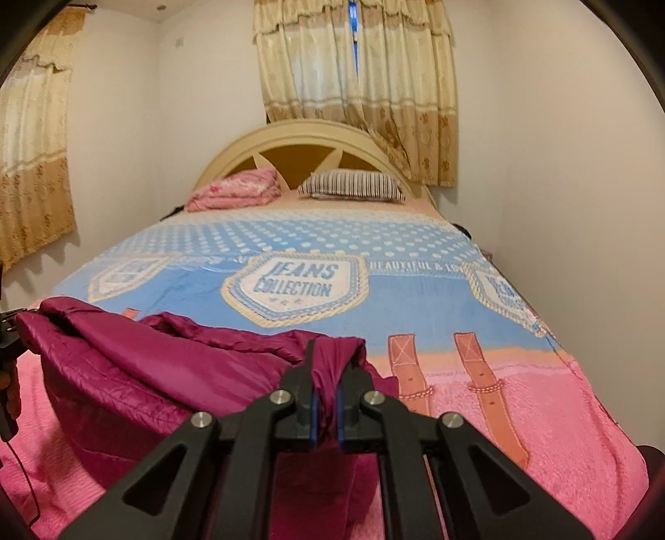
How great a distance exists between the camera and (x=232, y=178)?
1560mm

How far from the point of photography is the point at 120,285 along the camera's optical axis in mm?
574

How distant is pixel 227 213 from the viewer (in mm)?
1258

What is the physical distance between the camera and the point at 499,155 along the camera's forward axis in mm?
1401

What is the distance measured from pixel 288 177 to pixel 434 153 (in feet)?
3.447

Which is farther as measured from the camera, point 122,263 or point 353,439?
point 122,263

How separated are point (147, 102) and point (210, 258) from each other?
2218mm

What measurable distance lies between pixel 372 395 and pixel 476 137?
202.9cm

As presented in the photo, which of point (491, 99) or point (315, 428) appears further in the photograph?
point (491, 99)

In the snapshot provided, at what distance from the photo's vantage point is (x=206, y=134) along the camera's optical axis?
165.3cm

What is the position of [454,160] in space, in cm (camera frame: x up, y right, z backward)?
(87.0, 90.5, -148.2)

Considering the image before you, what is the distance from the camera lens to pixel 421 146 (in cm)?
145.4

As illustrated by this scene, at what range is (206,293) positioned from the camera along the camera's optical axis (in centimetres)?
54.2

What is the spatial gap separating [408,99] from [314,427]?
6.135 feet

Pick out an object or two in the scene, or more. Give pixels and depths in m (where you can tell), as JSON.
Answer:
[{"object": "jacket", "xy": [146, 374]}, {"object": "cream headboard", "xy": [304, 137], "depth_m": 1.573}]

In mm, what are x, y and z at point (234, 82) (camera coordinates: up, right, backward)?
(1571, -707, -1440)

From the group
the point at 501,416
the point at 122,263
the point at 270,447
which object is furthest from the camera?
the point at 122,263

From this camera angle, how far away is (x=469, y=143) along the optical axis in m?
1.431
